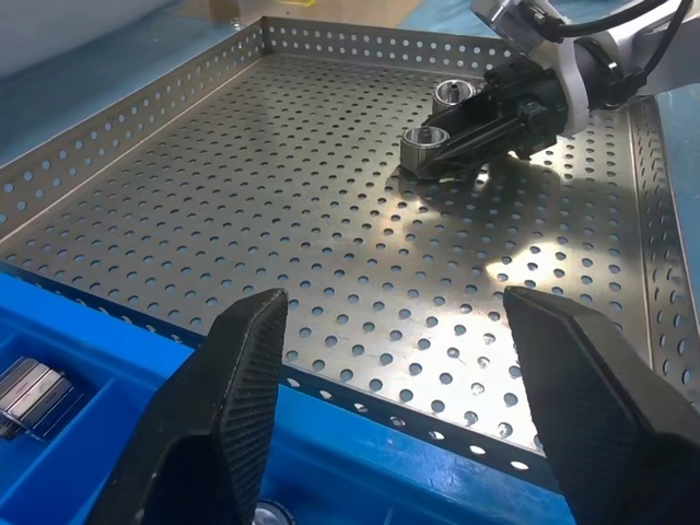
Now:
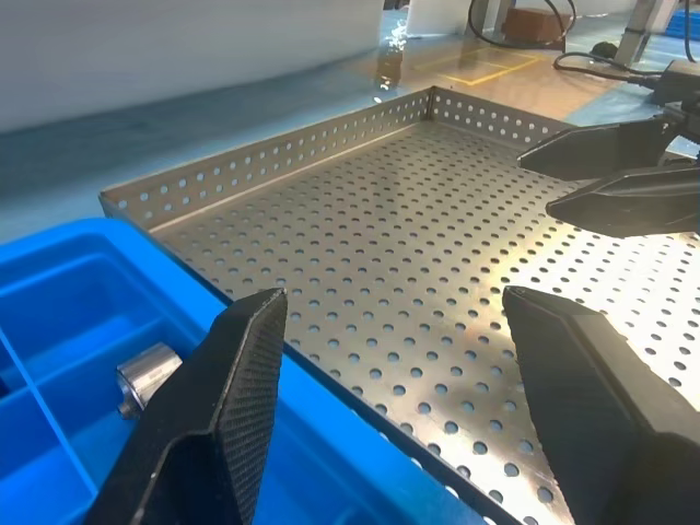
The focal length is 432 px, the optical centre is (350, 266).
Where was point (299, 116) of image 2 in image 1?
[131, 80]
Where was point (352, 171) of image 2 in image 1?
[200, 127]
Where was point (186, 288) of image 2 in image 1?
[27, 297]
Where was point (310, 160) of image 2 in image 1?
[152, 126]
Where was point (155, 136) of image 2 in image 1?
out of view
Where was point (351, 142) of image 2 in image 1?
[193, 97]
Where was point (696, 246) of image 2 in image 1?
hidden
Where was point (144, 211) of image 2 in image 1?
out of view
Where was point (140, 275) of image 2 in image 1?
out of view
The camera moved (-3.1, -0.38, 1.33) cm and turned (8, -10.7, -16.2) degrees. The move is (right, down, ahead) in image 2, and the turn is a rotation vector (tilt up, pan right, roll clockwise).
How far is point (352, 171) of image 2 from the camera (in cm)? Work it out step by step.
Same point in image 1: (200, 127)
Lens distortion: small
Corrected for the turn = (200, 127) rotated by (-8, 10.7, 16.2) degrees = (321, 172)
Shift in x = 321 - 352 = -31 px
Pixels from centre = 321 - 350 = -29 px
Depth = (focal length · move right - pixels from centre · move ahead) / shift = (432 · (-3.1) - (-29) · 1.33) / (-31) = (-1339.2 - (-38.57)) / (-31) = -1300.63 / (-31) = 42.0 cm
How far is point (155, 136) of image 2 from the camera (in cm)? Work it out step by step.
Same point in image 1: out of view, so can't triangulate
Depth ≈ 45.6 cm
